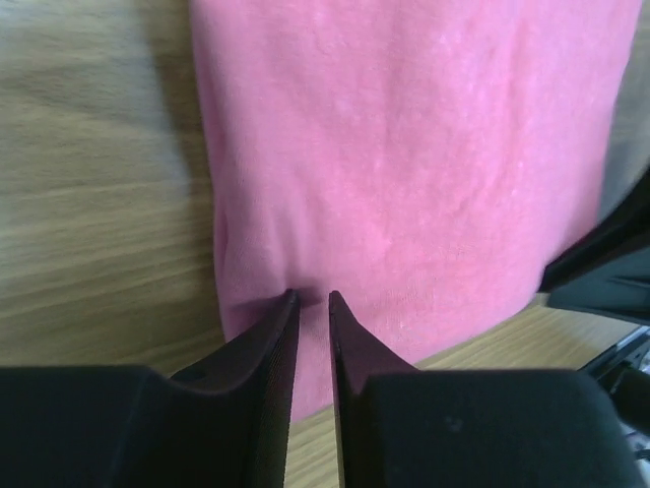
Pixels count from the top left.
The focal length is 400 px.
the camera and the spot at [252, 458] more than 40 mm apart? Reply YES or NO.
YES
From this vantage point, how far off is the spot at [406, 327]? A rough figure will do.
192 mm
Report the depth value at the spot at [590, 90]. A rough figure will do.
224 mm
